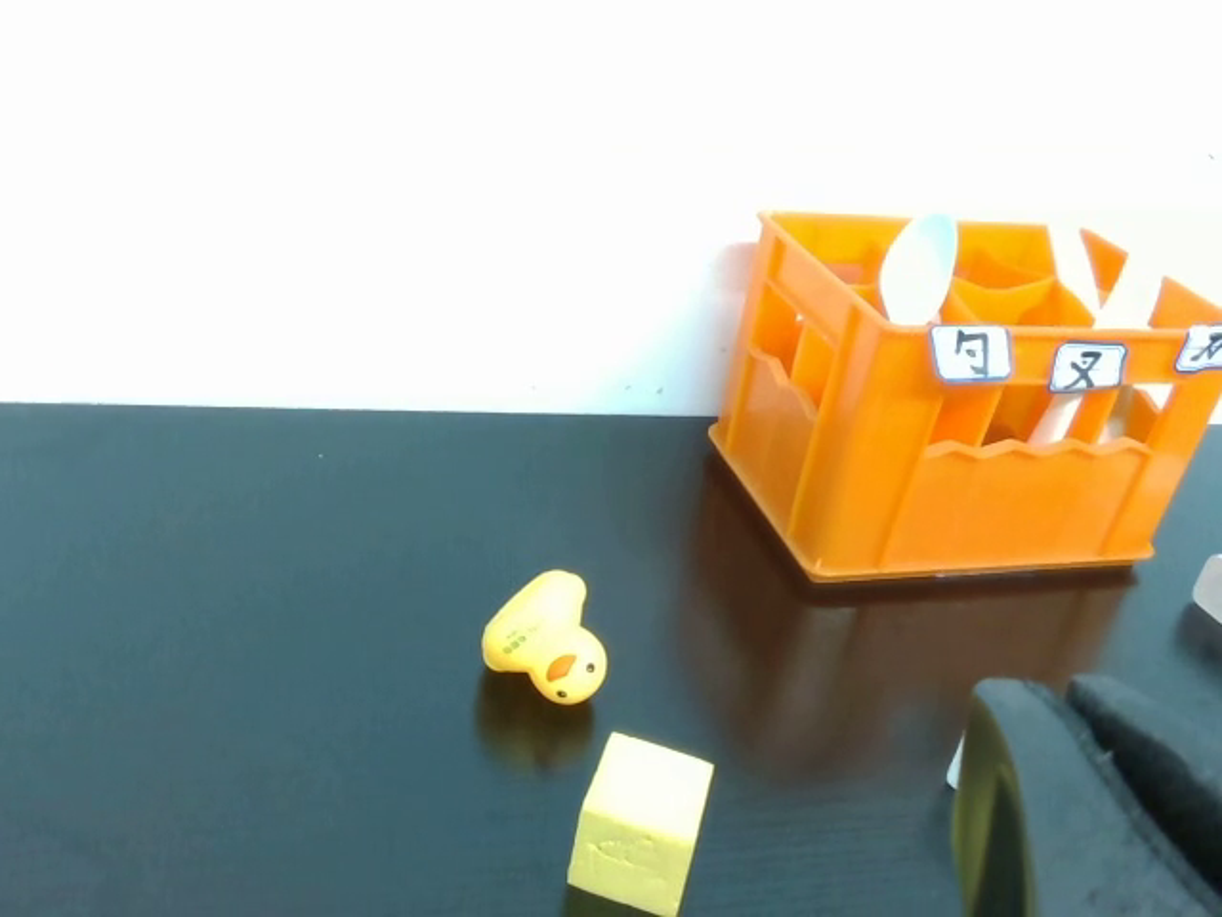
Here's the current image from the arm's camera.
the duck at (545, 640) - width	4.2 cm
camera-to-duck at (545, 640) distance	44.3 cm
